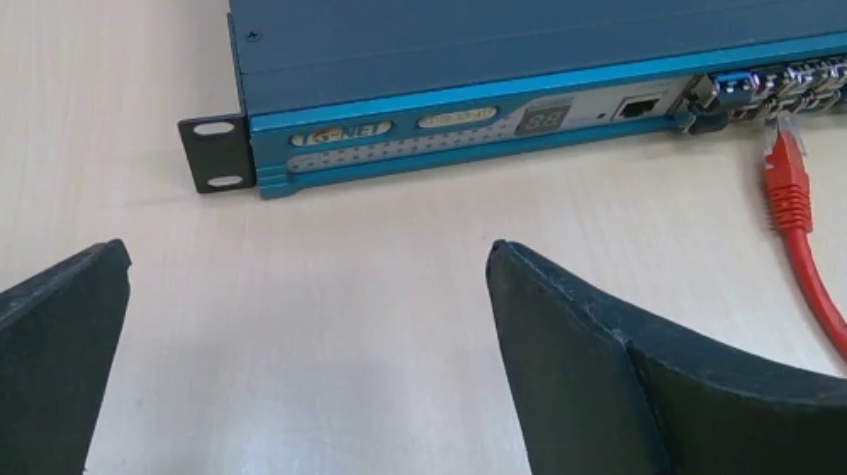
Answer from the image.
Suppose you drive the end effector forward by 1 inch. Would you still come up short of the loose red plug at (790, 177)? Answer yes or no.

yes

Need the left-right offset of the loose red plug at (790, 177) wrt the fingertips. Answer in inches. Roughly is fine. Spell it out.

right six inches

